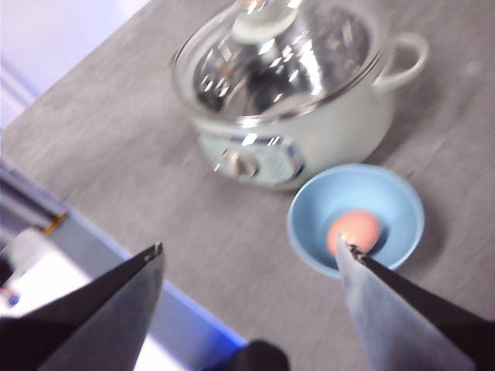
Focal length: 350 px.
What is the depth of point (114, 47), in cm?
81.4
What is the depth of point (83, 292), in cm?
9.0
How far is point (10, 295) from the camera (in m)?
0.469
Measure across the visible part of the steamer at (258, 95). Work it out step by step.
Real span ≈ 22.9 cm
Edge pixels: (177, 95), (391, 95)
Span in pixels = 391 − 177 = 214 px
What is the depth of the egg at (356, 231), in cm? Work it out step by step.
Real span ≈ 5.2 cm
Edge pixels: (327, 235), (380, 228)
Span in pixels = √((380 − 327)² + (235 − 228)²) = 53 px
Distance from the camera = focal length × real span / span in pixels = 350 × 5.2 / 53 = 34.3 cm
